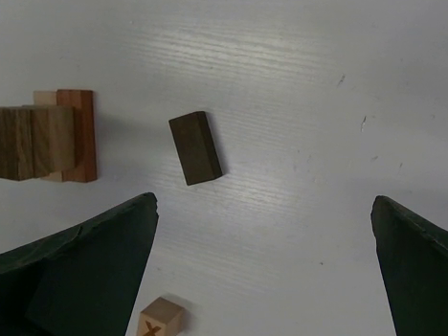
What is the maximum extent of the dark block seen at (190, 131) in mm? A rough figure will do. Leave out the unit.
Answer: 59
What would you say the width of the dark block seen at (190, 131) is in mm? A rough figure will do. Leave out the unit.
Answer: 32
Estimate how far the light-tan wood block seen at (161, 320) lies from the dark block seen at (190, 131) in the physical scene. Give it in mm. A rough figure will do. Leave out the unit.
Answer: 177
